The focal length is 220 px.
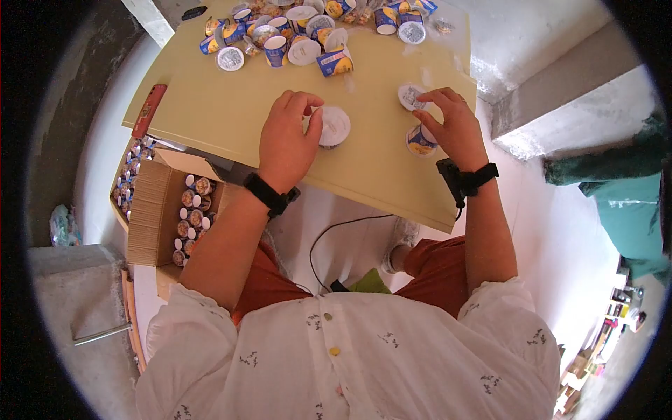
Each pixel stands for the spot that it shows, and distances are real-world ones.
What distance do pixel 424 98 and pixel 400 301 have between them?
1.049 ft

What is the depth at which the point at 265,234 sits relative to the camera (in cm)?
76.9

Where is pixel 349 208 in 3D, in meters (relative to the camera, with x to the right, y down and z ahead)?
(-0.004, -0.002, 0.821)

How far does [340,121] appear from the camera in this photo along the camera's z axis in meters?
0.333

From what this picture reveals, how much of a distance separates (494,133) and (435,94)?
89.5cm

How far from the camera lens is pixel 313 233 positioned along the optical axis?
2.622 ft

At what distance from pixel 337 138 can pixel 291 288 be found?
1.009ft

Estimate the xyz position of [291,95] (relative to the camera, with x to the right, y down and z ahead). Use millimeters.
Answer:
(-79, -152, 253)

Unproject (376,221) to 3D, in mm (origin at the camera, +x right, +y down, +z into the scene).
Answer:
(101, 51, 829)

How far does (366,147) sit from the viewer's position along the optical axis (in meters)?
0.397

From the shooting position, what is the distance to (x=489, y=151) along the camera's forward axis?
3.092 feet

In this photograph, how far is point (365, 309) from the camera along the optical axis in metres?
0.261

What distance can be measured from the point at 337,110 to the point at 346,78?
124mm

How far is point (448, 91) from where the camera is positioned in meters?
0.282

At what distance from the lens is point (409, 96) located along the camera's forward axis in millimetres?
383

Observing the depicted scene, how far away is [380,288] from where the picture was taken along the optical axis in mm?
513

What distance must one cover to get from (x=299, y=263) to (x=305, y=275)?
51 millimetres
